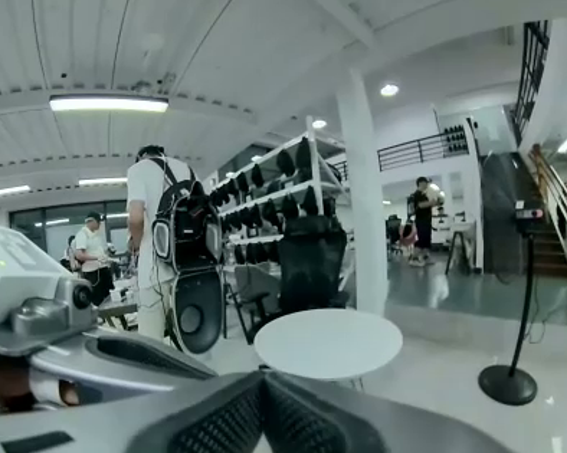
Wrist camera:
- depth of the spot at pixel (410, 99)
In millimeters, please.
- 6180 mm
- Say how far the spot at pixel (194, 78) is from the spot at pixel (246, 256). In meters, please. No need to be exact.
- 2.14 m
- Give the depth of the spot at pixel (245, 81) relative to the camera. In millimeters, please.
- 2377 mm
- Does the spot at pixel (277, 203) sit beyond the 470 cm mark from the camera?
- no
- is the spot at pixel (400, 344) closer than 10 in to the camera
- no
